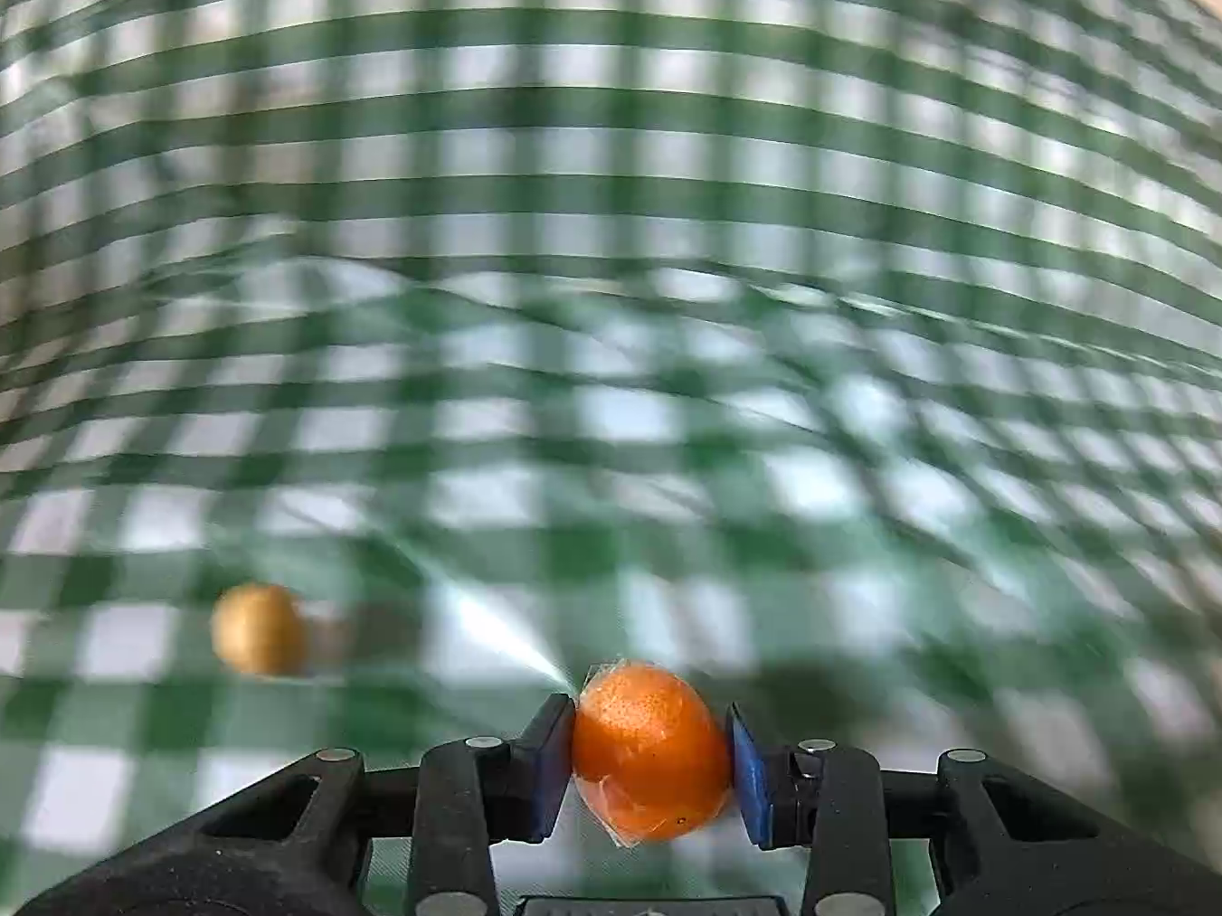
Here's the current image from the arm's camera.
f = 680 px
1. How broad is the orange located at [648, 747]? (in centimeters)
Probably around 2.8 centimeters.
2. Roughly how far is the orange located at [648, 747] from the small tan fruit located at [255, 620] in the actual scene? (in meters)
Looks like 0.112 meters.
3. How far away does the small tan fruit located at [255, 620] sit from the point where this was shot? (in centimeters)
That's 15.6 centimeters.
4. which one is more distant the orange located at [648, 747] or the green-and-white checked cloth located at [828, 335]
That would be the green-and-white checked cloth.
